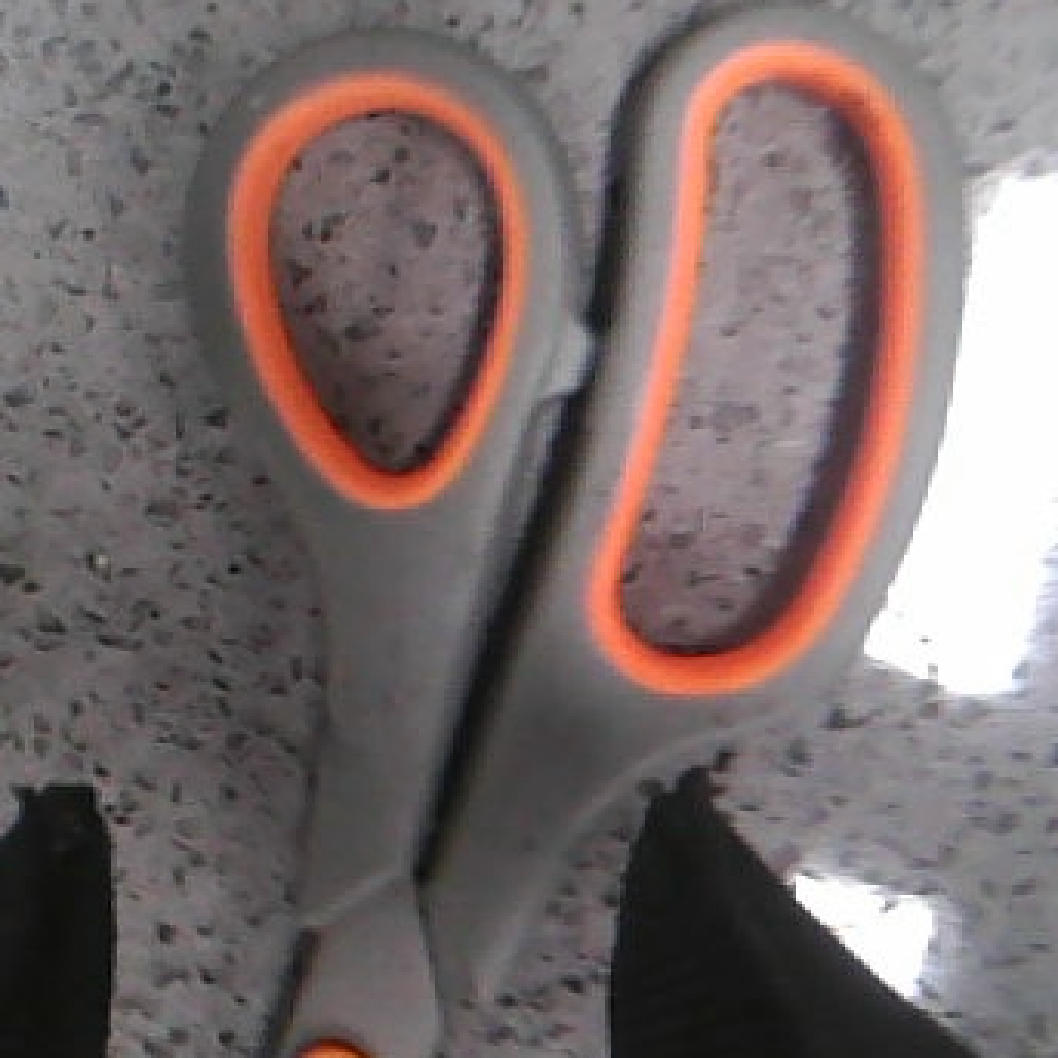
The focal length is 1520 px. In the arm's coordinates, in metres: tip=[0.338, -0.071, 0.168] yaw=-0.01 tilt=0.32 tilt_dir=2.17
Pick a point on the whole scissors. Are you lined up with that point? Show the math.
Whole scissors: at (436, 840)
Where the gripper would land: (437, 743)
Error right in the image ~ 0.000 m
Error up in the image ~ -0.010 m
Image right, in the arm's axes = (cos(yaw), sin(yaw)) = (cos(-0.01), sin(-0.01)) = (1.000, -0.010)
Image up, in the arm's axes = (-sin(yaw), cos(yaw)) = (0.010, 1.000)
Move = error right * image right + error up * image up = 0.000 * (1.000, -0.010) + (-0.010) * (0.010, 1.000) = (0.000, -0.010) m
Target = tip + move = (0.338, -0.071) + (0.000, -0.010) = (0.338, -0.081) m
Length of the move = sqrt(0.000**2 + (-0.010)**2) = 0.010 m
Lined up (within 0.02 m)? 0.010 < 0.02, so yes
